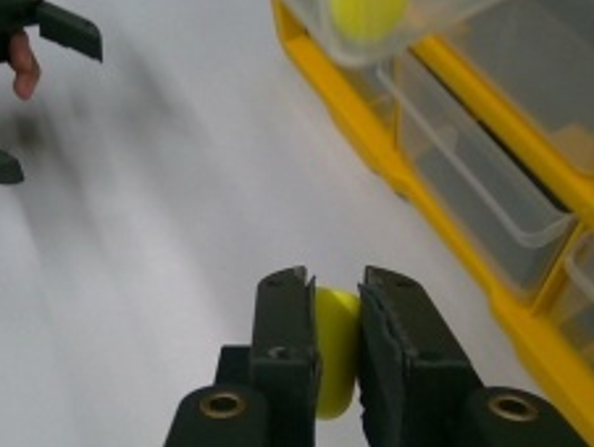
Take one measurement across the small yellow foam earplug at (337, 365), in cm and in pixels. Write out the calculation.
Actual span ≈ 2.1 cm
Endpoints: (337, 290), (337, 416)
Apparent span = 416 - 290 = 126 px
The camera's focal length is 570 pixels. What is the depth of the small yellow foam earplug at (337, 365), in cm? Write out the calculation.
Distance = focal length * actual span / apparent span = 570 * 2.1 / 126 = 9.5 cm
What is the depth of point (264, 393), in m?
0.07
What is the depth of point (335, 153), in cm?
36.6
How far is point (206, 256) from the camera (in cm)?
34.8
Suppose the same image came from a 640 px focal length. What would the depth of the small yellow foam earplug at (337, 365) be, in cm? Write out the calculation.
Distance = focal length * actual span / apparent span = 640 * 2.1 / 126 = 10.7 cm
